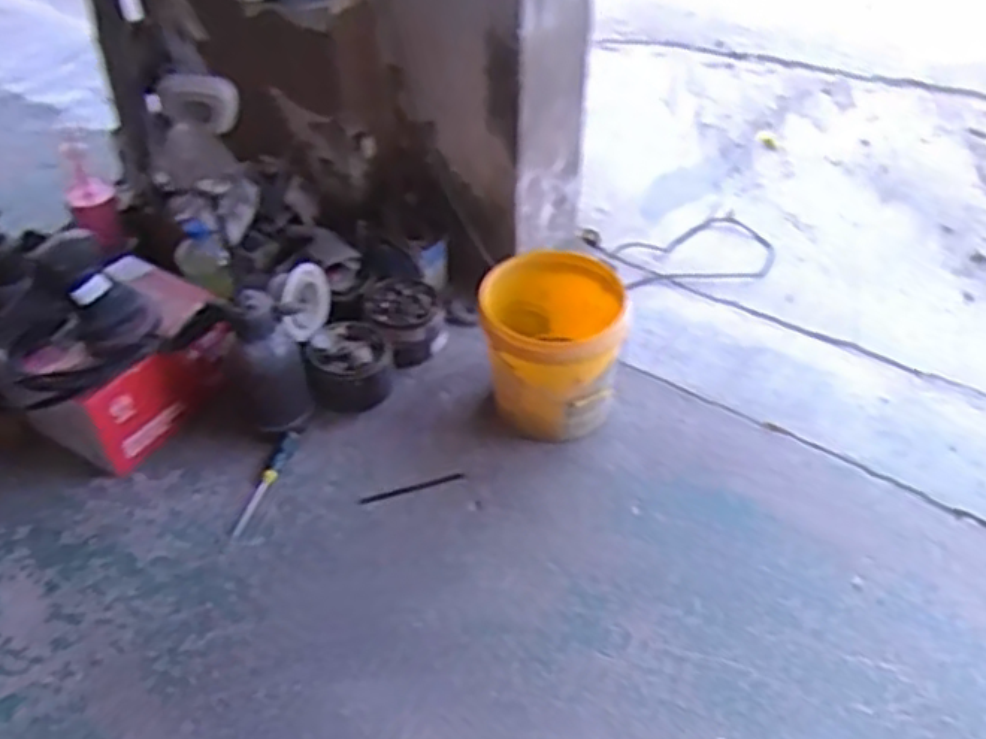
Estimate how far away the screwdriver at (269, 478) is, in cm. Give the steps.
Opposite edges: (295, 431), (230, 539)
True span parallel to the image plane ≈ 21.7 cm
Span in pixels = √((295 - 230)² + (539 - 431)²) = 126 px
Focal length ≈ 870 px
Depth = focal length · true span / span in pixels = 870 · 21.7 / 126 = 149.8 cm
